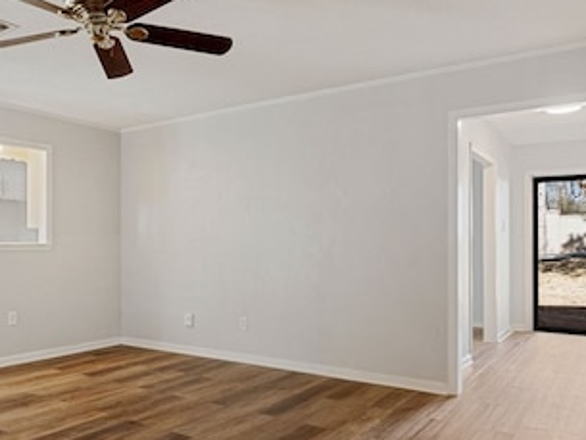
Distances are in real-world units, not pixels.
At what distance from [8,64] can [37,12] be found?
1100mm

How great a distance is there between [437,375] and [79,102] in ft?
13.1

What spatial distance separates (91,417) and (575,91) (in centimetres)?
402

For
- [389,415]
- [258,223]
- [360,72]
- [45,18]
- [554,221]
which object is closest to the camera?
[45,18]

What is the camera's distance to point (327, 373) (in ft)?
16.5

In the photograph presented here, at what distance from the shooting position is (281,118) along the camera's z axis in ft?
17.7

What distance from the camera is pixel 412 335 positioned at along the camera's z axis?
4684mm

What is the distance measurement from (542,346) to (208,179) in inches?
168

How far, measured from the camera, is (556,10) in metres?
3.61

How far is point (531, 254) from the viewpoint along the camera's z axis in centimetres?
822

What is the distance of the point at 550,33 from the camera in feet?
13.2

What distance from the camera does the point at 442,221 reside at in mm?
4623

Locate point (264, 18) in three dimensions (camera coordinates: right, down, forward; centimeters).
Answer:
(-20, -121, 343)

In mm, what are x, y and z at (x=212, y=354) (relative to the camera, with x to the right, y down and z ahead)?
(-864, 1404, 5649)

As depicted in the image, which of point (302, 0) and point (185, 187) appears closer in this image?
point (302, 0)

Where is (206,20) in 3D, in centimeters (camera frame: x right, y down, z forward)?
(-55, -121, 339)

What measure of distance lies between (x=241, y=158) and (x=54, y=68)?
207cm

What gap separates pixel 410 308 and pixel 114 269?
11.2 ft

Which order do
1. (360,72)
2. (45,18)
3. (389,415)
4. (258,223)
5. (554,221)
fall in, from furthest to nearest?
(554,221), (258,223), (360,72), (389,415), (45,18)

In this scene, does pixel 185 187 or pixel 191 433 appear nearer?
pixel 191 433

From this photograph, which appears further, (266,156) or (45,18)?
(266,156)

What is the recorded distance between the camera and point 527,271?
8.17 metres

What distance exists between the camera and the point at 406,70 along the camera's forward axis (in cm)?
466
